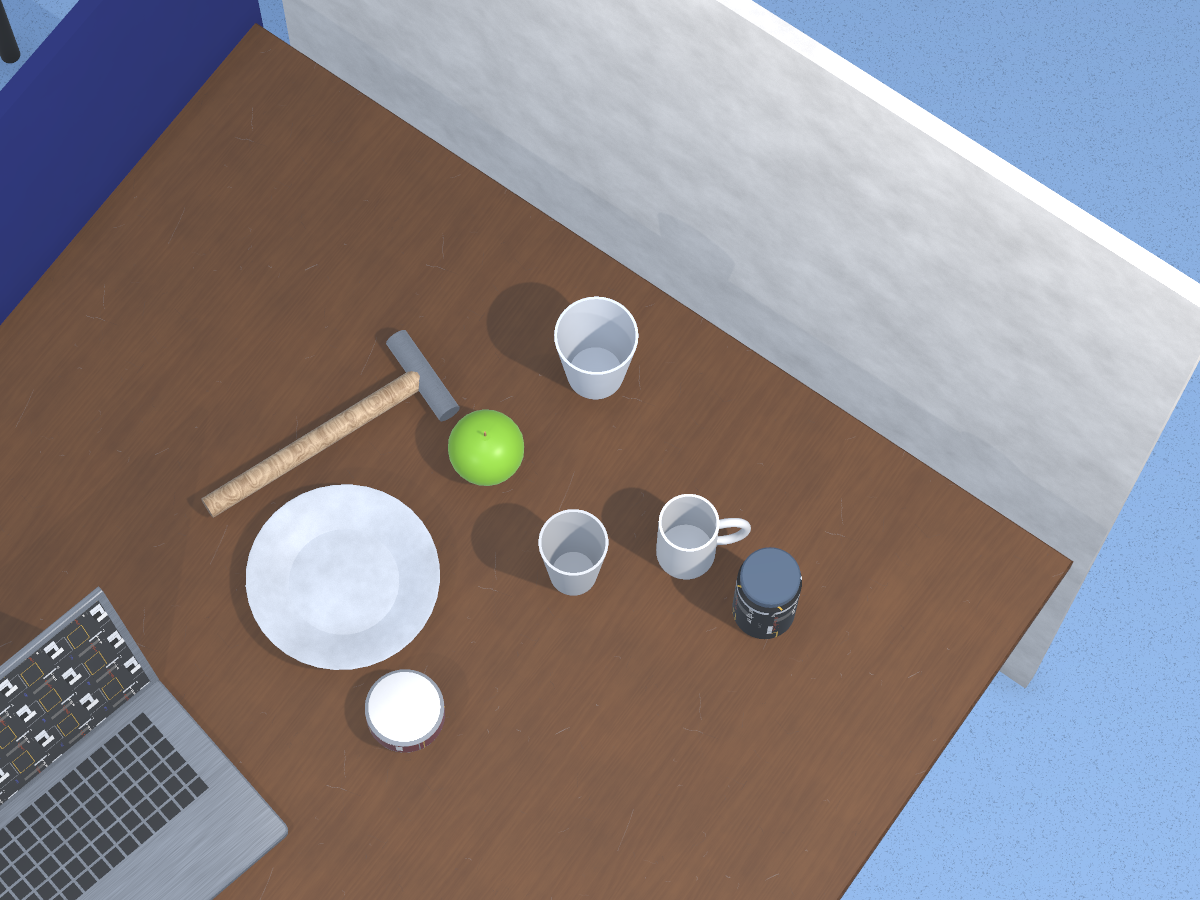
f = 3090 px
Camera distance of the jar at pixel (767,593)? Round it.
Approximately 3.3 meters

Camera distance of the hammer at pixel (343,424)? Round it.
Approximately 3.4 meters

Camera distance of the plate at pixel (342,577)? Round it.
Approximately 3.4 meters

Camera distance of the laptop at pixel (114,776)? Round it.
Approximately 3.3 meters

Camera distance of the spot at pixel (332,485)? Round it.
Approximately 3.4 meters

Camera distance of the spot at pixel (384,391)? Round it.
Approximately 3.4 meters

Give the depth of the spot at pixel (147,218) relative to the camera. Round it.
Approximately 3.5 meters

